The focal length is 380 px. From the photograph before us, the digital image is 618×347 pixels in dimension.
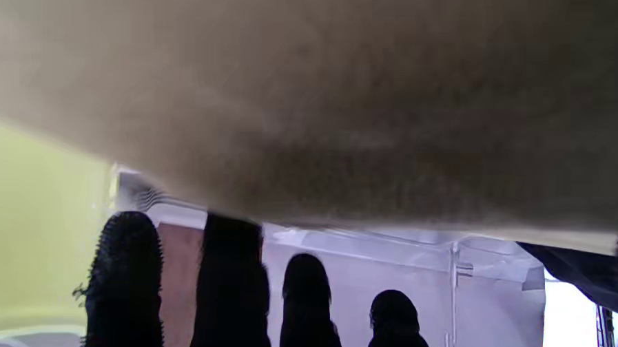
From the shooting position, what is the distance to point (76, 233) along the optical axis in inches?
9.69

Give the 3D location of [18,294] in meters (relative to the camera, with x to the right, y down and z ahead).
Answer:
(-0.159, 0.066, 0.206)

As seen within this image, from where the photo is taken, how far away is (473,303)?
861 mm

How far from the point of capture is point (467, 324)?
832 mm

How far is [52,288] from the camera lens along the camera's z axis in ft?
0.72

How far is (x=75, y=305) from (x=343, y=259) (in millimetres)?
519

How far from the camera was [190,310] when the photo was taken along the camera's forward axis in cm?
50.9

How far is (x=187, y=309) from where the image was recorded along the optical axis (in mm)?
508

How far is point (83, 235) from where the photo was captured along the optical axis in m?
0.25

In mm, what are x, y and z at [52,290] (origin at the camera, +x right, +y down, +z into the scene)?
(-150, 69, 220)

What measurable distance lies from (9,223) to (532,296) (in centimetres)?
114.3

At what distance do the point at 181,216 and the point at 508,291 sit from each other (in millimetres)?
839

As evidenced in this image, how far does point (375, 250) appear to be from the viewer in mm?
753

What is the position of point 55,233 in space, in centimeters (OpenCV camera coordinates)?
(-15.5, 3.7, 23.2)

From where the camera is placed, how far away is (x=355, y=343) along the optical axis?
656 mm
